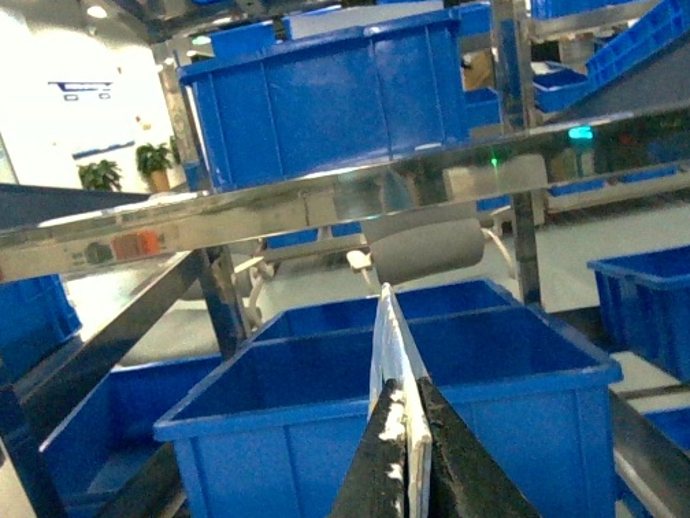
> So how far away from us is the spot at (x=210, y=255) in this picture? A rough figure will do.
Approx. 118 cm.
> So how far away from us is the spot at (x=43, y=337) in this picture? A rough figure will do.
Approx. 76 cm.
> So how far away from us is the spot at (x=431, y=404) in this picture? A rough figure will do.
Approx. 9 cm.
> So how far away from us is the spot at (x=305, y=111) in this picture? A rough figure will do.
Approx. 70 cm.
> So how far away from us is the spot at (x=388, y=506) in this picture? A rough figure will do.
Approx. 7 cm.
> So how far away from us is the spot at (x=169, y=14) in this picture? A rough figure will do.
Approx. 105 cm.
